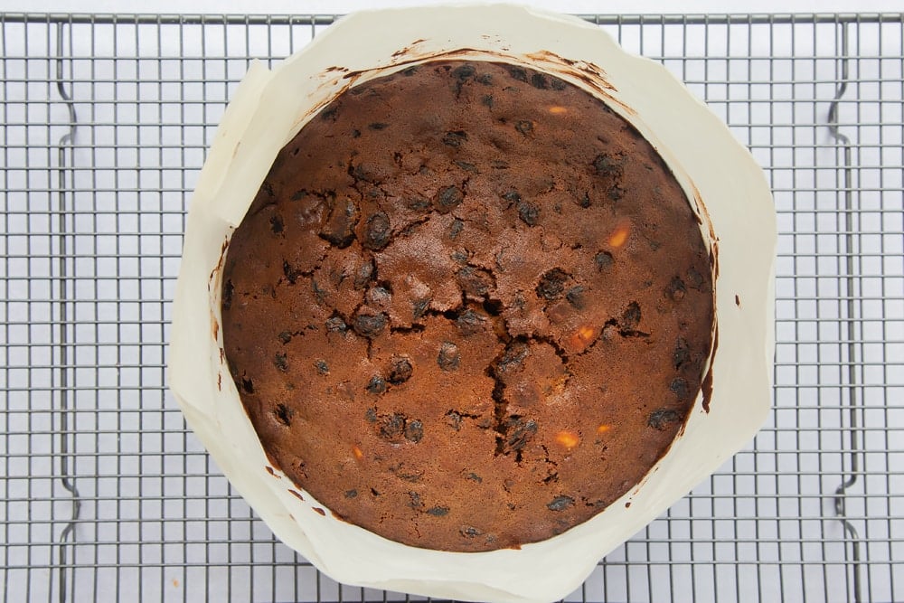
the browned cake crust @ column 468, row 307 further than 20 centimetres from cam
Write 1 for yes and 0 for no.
1
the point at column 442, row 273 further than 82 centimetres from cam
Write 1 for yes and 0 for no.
0
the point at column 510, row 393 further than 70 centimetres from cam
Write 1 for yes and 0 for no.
0
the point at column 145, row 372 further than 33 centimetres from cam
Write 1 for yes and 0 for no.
1
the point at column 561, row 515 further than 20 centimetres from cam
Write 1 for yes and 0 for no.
1
